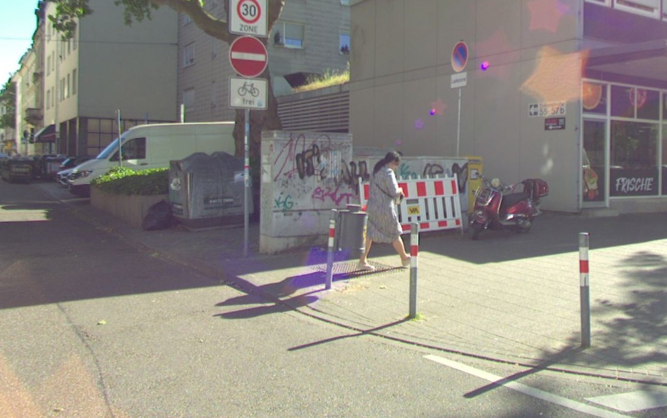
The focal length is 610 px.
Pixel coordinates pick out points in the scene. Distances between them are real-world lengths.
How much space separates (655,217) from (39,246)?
46.6ft

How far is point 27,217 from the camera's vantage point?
1891 cm

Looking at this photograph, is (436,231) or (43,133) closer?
(436,231)

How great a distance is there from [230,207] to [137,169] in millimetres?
8897

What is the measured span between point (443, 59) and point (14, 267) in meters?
12.3

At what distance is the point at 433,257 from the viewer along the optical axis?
9.61m

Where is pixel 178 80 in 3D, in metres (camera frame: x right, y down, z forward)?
(-10.20, -8.32, 40.63)

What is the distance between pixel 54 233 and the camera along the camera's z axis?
49.0ft

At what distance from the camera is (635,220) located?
14655 millimetres

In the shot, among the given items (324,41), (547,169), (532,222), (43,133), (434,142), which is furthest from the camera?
(43,133)

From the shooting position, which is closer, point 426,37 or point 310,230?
point 310,230

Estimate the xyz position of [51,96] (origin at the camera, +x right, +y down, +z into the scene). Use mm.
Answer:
(-22664, -8887, 50142)

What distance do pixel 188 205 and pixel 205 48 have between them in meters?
25.0

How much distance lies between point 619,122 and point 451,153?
4.63 metres

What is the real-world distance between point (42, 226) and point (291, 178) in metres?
10.1

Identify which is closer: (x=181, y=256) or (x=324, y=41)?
(x=181, y=256)

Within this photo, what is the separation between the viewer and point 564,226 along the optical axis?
1340 centimetres

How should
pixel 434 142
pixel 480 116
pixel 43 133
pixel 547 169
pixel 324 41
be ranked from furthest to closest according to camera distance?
pixel 43 133 → pixel 324 41 → pixel 434 142 → pixel 480 116 → pixel 547 169

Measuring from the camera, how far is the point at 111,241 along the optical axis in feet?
45.4

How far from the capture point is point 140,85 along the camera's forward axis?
130 ft

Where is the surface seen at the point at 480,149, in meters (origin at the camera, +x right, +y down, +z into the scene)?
(3.99, -1.57, 16.35)

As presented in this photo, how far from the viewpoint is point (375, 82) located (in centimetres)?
2066

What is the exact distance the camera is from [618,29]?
1404cm
